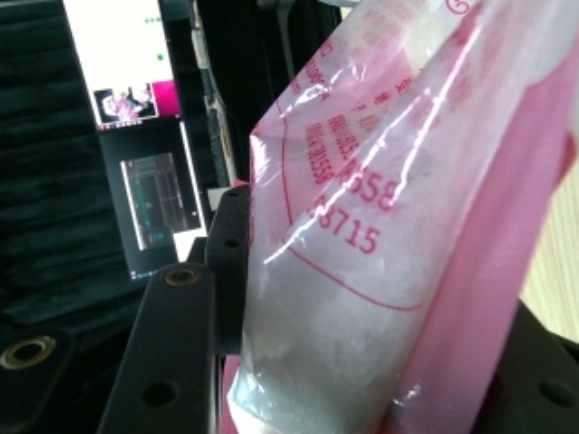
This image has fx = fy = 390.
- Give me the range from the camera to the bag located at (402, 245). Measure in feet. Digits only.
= 0.2
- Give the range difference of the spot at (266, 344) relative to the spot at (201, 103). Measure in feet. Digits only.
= -7.0
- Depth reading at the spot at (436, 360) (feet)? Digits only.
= 0.2
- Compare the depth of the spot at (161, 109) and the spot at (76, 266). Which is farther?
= spot at (76, 266)
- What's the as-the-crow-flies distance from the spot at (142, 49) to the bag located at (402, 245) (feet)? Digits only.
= 7.5
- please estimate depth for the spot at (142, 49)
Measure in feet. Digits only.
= 6.7
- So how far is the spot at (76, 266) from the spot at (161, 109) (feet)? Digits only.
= 4.8
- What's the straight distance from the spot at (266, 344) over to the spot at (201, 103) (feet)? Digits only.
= 7.6
